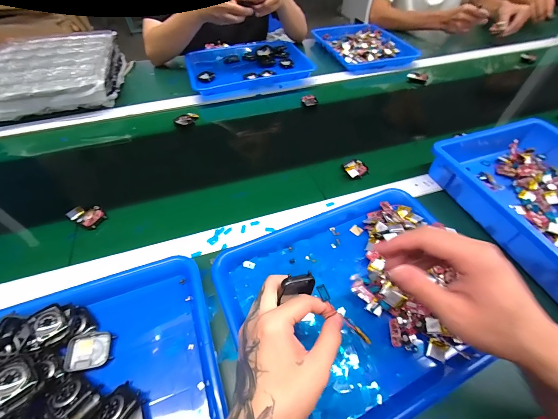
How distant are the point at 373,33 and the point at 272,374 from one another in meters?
1.04

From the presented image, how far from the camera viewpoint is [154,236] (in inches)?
25.71

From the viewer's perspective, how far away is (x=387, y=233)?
37.5 cm

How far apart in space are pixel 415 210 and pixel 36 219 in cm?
97.2

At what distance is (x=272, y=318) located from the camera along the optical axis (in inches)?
8.33

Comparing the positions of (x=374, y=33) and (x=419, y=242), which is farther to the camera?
(x=374, y=33)

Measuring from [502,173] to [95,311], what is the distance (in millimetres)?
689

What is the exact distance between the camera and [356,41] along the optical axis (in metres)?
0.85

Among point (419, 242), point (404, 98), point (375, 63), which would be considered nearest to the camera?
point (419, 242)

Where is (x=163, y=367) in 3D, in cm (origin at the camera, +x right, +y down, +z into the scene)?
(-13.2, 18.1, 29.9)

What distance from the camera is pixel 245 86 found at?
0.68 m

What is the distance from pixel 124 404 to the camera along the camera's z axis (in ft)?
0.85

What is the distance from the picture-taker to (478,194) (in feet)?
1.29

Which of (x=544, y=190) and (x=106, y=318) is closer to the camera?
(x=106, y=318)

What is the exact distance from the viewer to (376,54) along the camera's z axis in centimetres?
77.1

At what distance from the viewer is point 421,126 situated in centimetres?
117.3

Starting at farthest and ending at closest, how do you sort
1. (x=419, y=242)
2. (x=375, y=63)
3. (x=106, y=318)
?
1. (x=375, y=63)
2. (x=106, y=318)
3. (x=419, y=242)

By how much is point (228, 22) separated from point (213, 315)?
2.167 ft

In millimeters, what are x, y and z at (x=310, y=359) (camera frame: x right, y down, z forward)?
(26, 123, 214)

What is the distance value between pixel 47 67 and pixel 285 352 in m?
0.78

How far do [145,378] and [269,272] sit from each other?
0.19m

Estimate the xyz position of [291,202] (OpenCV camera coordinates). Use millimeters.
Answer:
(35, -18, 735)
